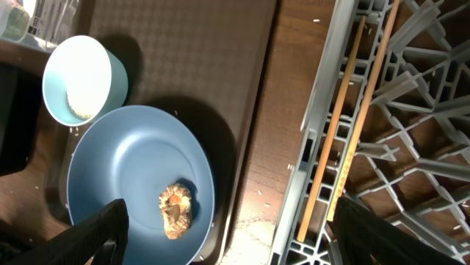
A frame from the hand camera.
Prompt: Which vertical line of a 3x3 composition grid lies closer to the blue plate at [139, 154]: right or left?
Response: Left.

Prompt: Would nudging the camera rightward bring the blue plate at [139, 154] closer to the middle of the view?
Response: No.

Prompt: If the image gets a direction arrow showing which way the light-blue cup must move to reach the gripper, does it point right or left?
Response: Right.

